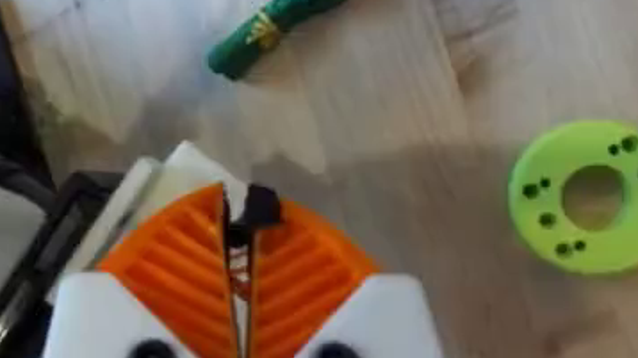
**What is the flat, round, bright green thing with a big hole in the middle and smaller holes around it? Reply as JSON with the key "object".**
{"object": "ring-shaped disc with holes"}

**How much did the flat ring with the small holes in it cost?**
I can't tell its price from a photo.

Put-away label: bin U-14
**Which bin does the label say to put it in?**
Bin U-14

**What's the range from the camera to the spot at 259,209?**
183 mm.

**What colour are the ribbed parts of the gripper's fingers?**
The ribbed parts of the fingers are orange.

